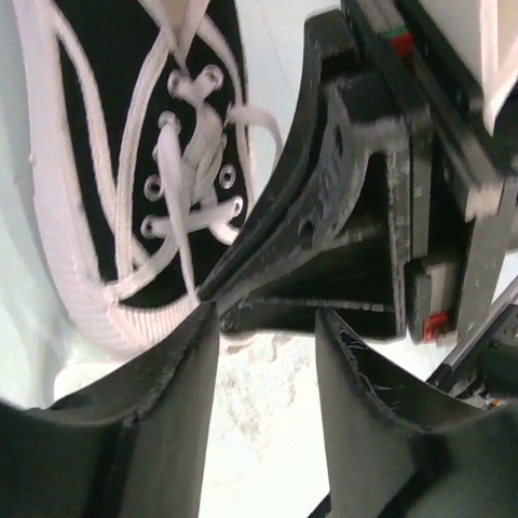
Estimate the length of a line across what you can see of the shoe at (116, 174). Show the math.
True span ≈ 8.9 cm
Endpoints: (35, 183), (250, 161)
Span in the image = √((250 − 35)² + (183 − 161)²) = 216 px
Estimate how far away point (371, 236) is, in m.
0.132
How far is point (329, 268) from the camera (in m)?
0.158
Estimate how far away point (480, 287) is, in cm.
13.1
